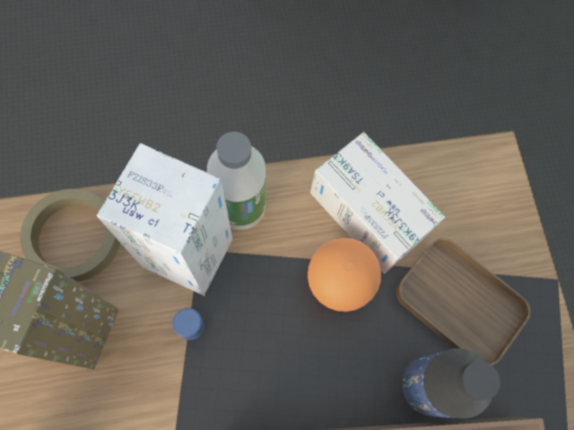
- How far does the camera sit from the box seen at (21, 307)?
A) 20.7 cm B) 43.4 cm
- B
- Please report the distance between the lens and the cylinder seen at (188, 323).
A) 30.8 cm B) 59.6 cm
- B
- How far into the scene is the bottle seen at (239, 179), counting from the camera?
A) 54.1 cm B) 84.3 cm
- A
- How much is the distance from the bottle seen at (239, 179) to the cylinder seen at (188, 323)?
A) 8.1 cm B) 32.3 cm C) 16.2 cm D) 4.1 cm
- C
